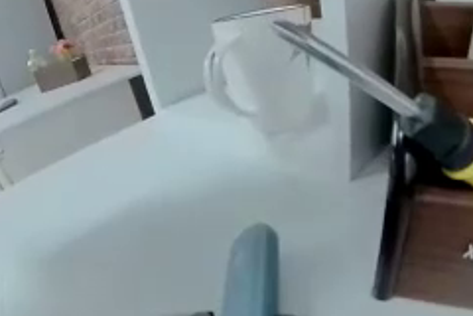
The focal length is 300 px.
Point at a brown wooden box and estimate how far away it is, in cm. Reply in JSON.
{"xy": [456, 243], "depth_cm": 9.0}
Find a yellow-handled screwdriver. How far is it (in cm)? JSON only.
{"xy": [470, 153], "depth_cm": 7.5}
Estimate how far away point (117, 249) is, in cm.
18.0
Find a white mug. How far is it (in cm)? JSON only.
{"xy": [255, 76], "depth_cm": 20.7}
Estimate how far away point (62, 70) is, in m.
1.082
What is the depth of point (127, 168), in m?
0.269
